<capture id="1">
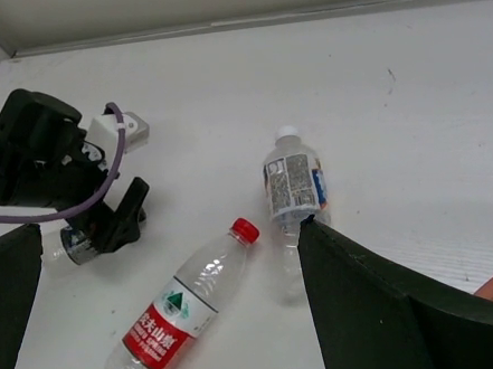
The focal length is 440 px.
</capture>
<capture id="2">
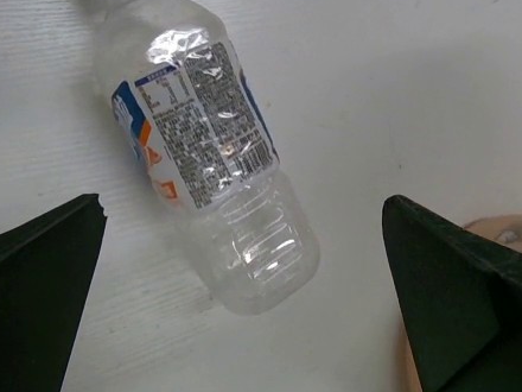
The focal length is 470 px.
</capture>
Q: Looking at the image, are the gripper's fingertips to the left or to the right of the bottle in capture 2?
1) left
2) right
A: 2
